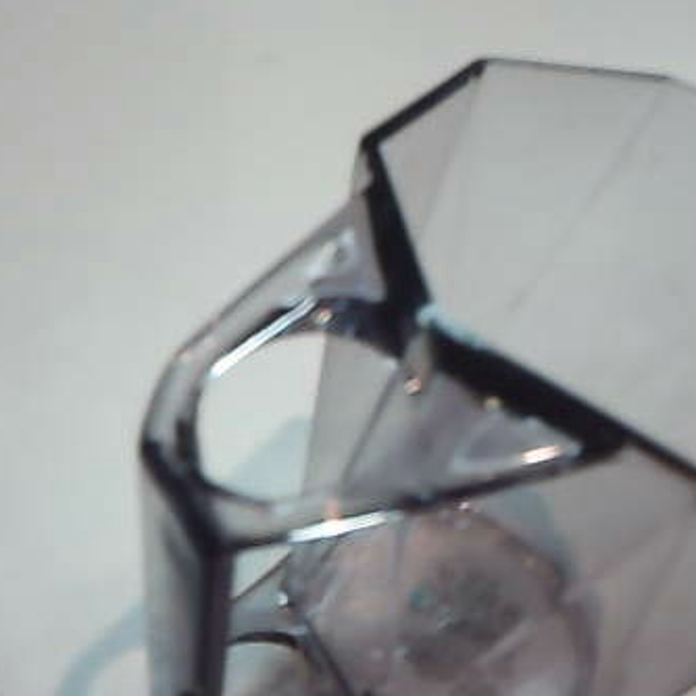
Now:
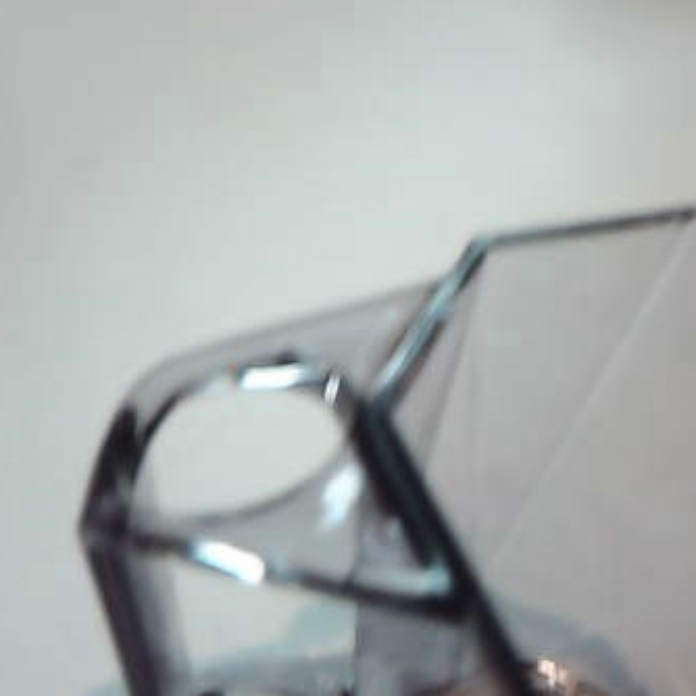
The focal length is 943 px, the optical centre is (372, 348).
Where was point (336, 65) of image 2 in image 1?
[525, 37]
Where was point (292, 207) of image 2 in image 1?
hidden
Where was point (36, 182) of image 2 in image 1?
[235, 58]
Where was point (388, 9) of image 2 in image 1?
[590, 3]
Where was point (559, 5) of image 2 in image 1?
out of view
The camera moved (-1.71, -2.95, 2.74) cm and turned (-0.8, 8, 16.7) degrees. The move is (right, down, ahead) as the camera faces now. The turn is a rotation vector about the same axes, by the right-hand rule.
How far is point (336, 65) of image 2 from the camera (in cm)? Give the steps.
Same point in image 1: (525, 37)
Lens distortion: small
With the camera's turn undone = (525, 37) rotated by (0.8, -8, -16.7) degrees = (297, 13)
Parallax in y = 13 - 65 = -52 px
Pixels from centre = 13 - 348 = -335 px
Depth = (focal length * move down - pixels from centre * move ahead) / parallax = (943 * (-2.95) - (-335) * 2.74) / (-52) = (-2781.85 - (-917.9)) / (-52) = -1863.95 / (-52) = 35.8 cm
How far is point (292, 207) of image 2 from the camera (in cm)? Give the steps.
Same point in image 1: hidden, so can't triangulate
Depth: about 28.4 cm
